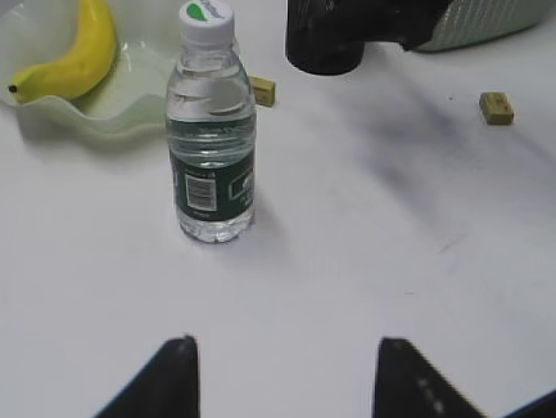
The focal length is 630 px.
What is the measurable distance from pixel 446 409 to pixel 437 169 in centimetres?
45.3

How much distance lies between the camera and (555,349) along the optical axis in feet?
1.351

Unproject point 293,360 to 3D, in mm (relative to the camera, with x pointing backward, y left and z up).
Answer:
(-397, -10, -95)

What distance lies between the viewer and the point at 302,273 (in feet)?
1.459

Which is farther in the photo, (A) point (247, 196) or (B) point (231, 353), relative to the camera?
(A) point (247, 196)

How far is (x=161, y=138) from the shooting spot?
540 mm

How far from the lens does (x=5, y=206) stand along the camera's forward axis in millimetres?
480

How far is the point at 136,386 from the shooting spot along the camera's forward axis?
0.316 feet

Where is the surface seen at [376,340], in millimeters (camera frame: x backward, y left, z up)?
(-411, -64, -85)

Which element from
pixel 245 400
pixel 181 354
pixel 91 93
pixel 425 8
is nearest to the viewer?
pixel 181 354

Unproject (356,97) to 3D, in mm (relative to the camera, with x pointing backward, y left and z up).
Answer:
(-590, -73, 104)

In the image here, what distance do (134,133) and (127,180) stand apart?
0.058m

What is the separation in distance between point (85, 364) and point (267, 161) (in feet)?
0.725

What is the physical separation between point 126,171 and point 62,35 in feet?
0.596

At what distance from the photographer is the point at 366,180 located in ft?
1.681

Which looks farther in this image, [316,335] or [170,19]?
[170,19]

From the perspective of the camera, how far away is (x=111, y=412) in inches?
3.52

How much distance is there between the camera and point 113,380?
383 millimetres

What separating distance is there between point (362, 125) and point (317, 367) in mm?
245

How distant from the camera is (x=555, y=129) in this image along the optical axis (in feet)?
1.857

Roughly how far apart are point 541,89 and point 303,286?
1.092 feet

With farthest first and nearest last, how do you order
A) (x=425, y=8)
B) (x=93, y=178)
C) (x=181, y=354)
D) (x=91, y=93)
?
(x=91, y=93), (x=93, y=178), (x=425, y=8), (x=181, y=354)

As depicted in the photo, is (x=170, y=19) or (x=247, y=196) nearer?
(x=247, y=196)
